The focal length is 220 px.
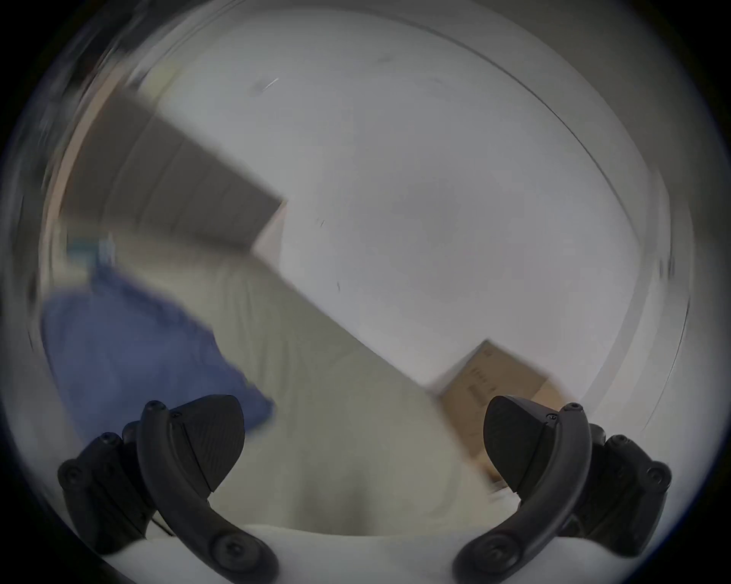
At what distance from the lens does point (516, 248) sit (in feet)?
3.842

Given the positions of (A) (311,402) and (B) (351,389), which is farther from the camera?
(B) (351,389)

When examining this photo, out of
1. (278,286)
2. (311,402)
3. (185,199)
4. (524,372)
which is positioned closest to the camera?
(311,402)

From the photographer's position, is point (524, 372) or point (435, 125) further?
point (435, 125)

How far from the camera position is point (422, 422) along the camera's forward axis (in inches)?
29.94

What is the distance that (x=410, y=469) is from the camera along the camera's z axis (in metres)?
0.451

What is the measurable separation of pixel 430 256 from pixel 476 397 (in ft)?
2.719

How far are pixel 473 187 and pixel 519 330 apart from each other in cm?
98.8

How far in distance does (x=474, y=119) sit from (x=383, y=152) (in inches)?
31.42

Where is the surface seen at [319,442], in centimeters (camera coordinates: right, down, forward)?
(-10.0, 32.3, 38.7)

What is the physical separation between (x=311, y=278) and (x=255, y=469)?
1097mm

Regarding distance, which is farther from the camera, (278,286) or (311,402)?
(278,286)

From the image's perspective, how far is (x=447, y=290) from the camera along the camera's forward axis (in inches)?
47.99

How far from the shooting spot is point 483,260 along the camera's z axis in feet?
3.917

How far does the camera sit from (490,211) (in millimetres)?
1171

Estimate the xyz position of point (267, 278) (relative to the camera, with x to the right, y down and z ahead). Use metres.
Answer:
(-0.509, -0.072, 1.037)

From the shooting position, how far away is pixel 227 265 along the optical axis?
0.809 metres

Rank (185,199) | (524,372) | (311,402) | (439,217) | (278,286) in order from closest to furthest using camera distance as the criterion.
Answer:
(311,402) → (185,199) → (524,372) → (278,286) → (439,217)

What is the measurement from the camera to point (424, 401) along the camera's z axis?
100.1 cm

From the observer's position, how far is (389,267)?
4.039 feet

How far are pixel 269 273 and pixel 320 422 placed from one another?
2.990 feet

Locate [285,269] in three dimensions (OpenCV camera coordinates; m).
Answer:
(-0.494, -0.145, 1.266)

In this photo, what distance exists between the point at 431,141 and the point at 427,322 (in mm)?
1180
